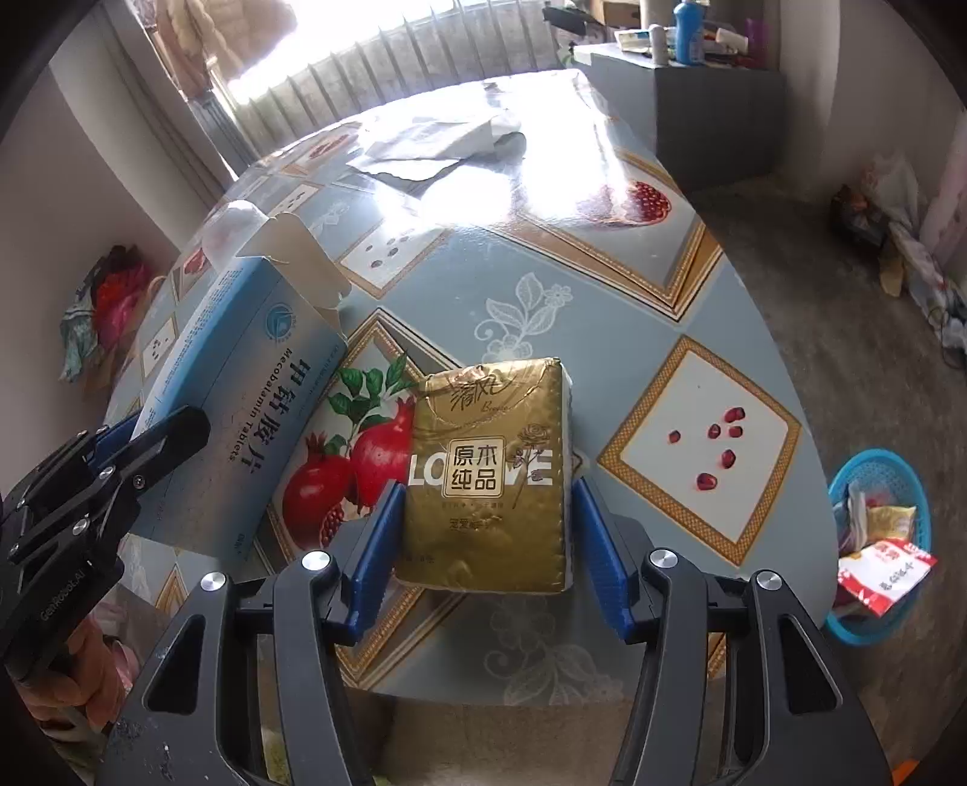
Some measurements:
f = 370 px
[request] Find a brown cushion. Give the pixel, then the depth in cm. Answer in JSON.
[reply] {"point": null, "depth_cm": null}
[request] Camera distance of the gold tissue pack in cm? A rough figure will do. Answer in JSON.
[reply] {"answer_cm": 11}
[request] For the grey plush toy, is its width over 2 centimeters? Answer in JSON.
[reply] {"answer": null}
